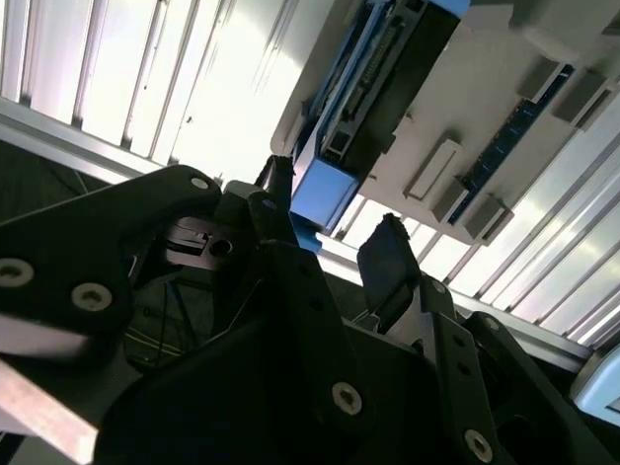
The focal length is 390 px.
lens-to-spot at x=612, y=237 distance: 36 centimetres
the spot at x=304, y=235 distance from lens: 17 centimetres
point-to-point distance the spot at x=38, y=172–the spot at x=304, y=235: 135 centimetres
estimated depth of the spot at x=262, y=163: 33 centimetres
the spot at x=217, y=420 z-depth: 6 centimetres
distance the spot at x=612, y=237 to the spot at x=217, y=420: 42 centimetres
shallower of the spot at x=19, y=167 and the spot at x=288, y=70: the spot at x=288, y=70
